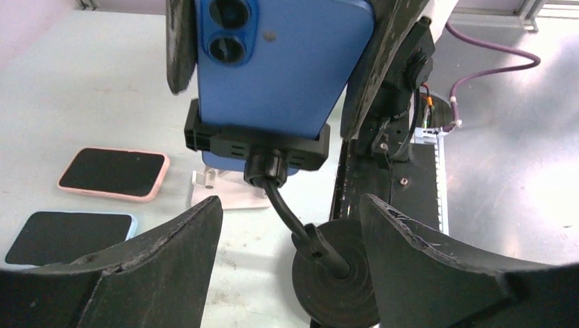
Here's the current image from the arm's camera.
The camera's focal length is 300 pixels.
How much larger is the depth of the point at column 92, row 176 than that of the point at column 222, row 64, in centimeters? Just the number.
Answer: 29.2
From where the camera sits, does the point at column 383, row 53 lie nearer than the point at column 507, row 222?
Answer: Yes.
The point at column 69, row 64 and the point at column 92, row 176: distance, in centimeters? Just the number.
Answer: 32.7
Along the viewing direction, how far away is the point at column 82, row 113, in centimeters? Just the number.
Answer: 51.7
